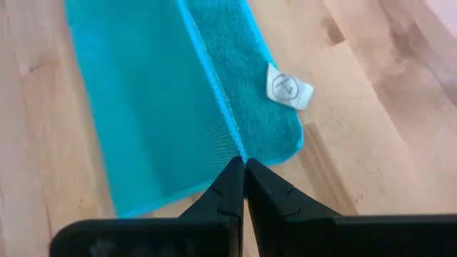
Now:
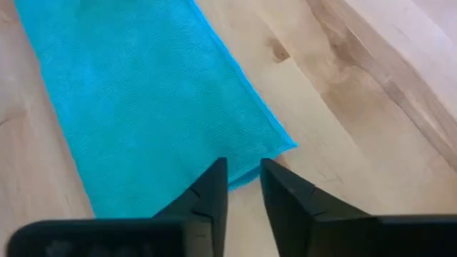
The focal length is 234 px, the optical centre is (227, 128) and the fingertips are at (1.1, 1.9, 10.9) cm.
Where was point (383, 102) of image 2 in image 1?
[439, 100]
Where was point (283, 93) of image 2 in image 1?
[332, 76]
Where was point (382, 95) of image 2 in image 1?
[439, 92]
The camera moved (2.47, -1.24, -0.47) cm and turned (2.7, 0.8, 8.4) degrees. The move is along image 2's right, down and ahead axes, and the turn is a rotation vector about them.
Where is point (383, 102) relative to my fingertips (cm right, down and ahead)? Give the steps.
Match in image 1: (439, 100)
Lens distortion: small
With the camera's turn undone = (439, 100) rotated by (-2.7, -0.8, -8.4) degrees = (426, 82)
Disparity in x = 426 − 383 = 43 px
Pixels from centre = 426 − 227 = 199 px
Depth = (focal length × move right − pixels from centre × move ahead) ÷ disparity = (234 × 2.47 − 199 × (-0.47)) ÷ 43 = (577.98 − (-93.53)) ÷ 43 = 671.51 ÷ 43 = 15.6 cm
Right of the camera ≈ 10.6 cm
Down from the camera ≈ -1.8 cm
Offset = (right, down, depth) − fingertips = (10.6, -1.8, 15.6) − (1.1, 1.9, 10.9) = (9.5, -3.7, 4.7) cm
Between the fingers? no
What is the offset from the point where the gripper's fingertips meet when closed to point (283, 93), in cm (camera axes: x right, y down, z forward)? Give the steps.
Match in image 1: (332, 76)
Lens distortion: small
With the camera's turn undone = (332, 76) rotated by (-2.7, -0.8, -8.4) degrees = (319, 73)
Disparity in x = 319 − 283 = 36 px
Pixels from centre = 319 − 227 = 92 px
Depth = (focal length × move right − pixels from centre × move ahead) ÷ disparity = (234 × 2.47 − 92 × (-0.47)) ÷ 36 = (577.98 − (-43.24)) ÷ 36 = 621.22 ÷ 36 = 17.3 cm
Right of the camera = (x − centre x) × depth ÷ focal length = (283 − 227) × 17.3 ÷ 234 = 4.1 cm
Down from the camera = (y − centre y) × depth ÷ focal length = (93 − 128) × 17.3 ÷ 234 = -2.6 cm
Offset = (right, down, depth) − fingertips = (4.1, -2.6, 17.3) − (1.1, 1.9, 10.9) = (3.0, -4.5, 6.4) cm
Between the fingers? no
